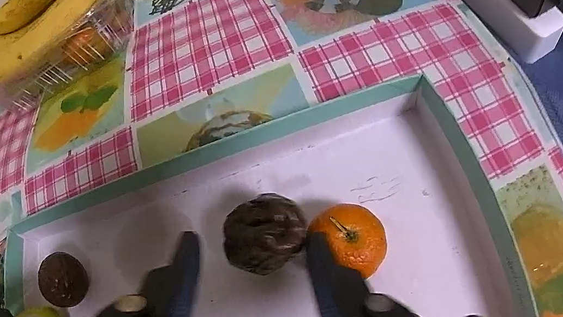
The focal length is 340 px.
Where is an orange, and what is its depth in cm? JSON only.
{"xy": [354, 232], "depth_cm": 12.6}
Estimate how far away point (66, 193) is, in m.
0.21
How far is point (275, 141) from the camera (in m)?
0.17
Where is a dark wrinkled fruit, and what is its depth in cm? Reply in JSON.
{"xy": [266, 229], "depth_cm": 11.7}
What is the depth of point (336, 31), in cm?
19.8
